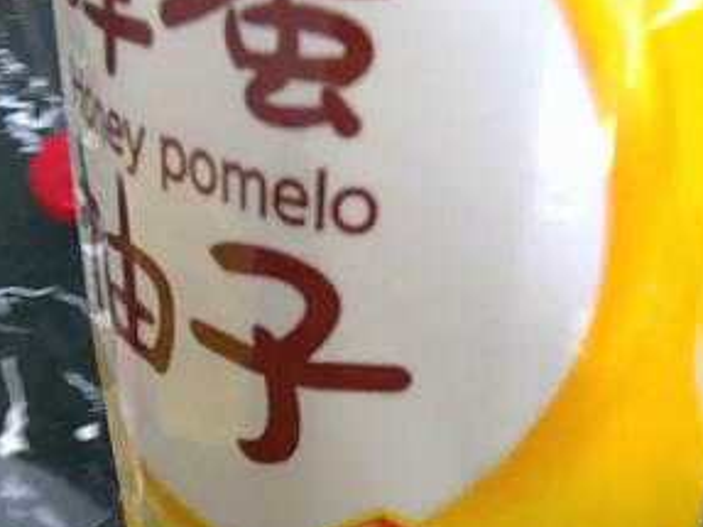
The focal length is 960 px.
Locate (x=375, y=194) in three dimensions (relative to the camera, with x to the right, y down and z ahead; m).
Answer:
(0.002, -0.004, 0.063)

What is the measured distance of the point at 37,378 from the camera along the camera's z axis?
13.75 inches

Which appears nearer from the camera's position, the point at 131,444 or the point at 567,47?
the point at 567,47

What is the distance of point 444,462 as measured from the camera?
0.070 meters

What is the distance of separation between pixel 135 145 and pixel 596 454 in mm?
41

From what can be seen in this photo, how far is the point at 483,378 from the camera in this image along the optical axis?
68mm

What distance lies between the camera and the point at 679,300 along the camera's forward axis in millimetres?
70

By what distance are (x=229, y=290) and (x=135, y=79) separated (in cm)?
1.5

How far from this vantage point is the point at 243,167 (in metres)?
0.064

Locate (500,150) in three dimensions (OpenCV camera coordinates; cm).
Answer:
(1.0, -0.7, 6.2)

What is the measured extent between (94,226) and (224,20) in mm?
22

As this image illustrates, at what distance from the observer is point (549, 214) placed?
6.4 cm

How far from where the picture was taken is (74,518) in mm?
336

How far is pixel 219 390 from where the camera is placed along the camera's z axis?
2.79 inches

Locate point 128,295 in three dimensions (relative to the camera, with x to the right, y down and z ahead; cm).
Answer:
(-1.7, 0.3, 7.4)

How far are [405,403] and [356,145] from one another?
1.9 centimetres

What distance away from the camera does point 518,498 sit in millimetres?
72

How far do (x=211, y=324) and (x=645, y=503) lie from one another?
0.039m

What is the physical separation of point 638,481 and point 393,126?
36 millimetres
